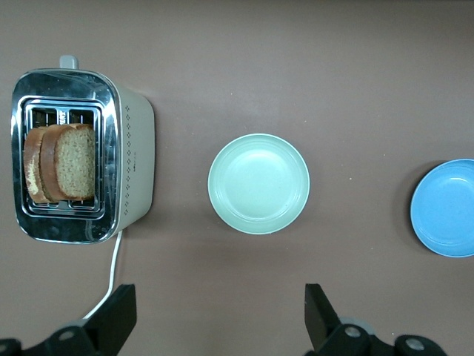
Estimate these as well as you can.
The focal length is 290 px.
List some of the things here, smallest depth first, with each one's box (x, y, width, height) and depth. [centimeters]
bread slice: [23, 127, 34, 76]; 36.7 cm
bread slice: [40, 124, 56, 76]; 37.6 cm
silver and white toaster: [11, 56, 144, 187]; 40.7 cm
blue plate: [410, 159, 64, 98]; 57.8 cm
light green plate: [208, 134, 102, 100]; 58.0 cm

